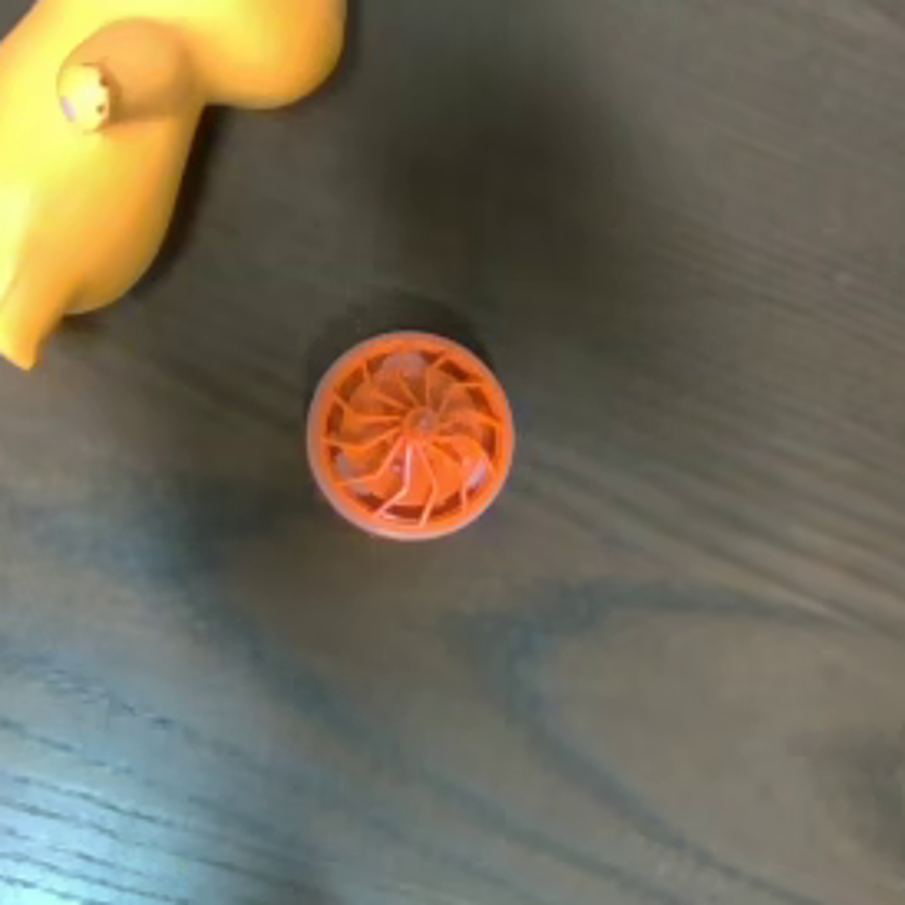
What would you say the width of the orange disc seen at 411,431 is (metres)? roughly 0.051m
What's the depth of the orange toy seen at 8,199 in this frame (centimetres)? roughly 22.4cm
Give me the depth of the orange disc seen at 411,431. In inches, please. roughly 10.2in
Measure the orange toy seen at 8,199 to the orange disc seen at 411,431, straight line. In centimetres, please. roughly 10.4cm
